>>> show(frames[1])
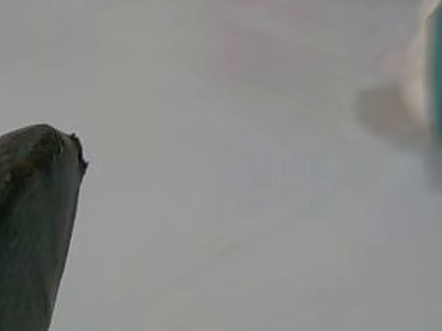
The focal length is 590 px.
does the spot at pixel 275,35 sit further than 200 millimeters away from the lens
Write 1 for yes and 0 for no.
1
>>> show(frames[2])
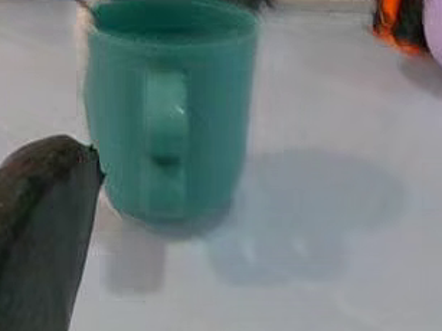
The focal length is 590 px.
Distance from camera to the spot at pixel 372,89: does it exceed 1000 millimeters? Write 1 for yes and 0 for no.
0
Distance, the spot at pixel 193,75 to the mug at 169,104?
Somewhere around 19 millimeters.
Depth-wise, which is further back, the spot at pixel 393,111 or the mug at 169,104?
The spot at pixel 393,111 lies farther out.
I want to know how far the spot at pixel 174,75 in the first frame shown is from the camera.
Maybe 350 millimeters.
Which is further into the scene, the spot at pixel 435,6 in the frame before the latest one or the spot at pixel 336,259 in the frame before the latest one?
The spot at pixel 435,6 in the frame before the latest one, I'd say.
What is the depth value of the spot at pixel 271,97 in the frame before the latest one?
Maybe 336 millimeters.
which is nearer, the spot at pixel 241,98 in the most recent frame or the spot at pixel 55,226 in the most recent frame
The spot at pixel 55,226 in the most recent frame is closer to the camera.
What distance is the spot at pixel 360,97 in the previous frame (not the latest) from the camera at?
Roughly 344 millimeters.
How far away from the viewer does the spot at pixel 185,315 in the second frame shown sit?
The depth is 239 millimeters.
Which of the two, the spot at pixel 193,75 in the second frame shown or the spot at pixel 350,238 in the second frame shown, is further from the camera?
That would be the spot at pixel 350,238 in the second frame shown.
